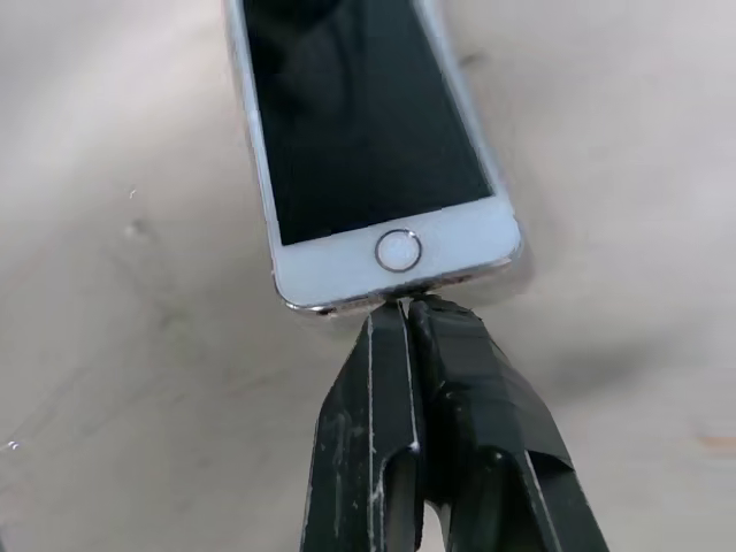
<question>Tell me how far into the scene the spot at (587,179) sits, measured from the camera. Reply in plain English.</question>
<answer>Its depth is about 114 mm.</answer>
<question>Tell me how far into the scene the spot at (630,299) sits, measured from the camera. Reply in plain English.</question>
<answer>That's 107 mm.</answer>
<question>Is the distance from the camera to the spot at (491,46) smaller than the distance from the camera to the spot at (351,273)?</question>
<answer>No.</answer>
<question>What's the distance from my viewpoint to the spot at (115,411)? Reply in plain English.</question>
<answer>Close to 116 mm.</answer>
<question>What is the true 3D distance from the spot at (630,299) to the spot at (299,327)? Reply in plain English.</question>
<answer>I'd say 80 mm.</answer>
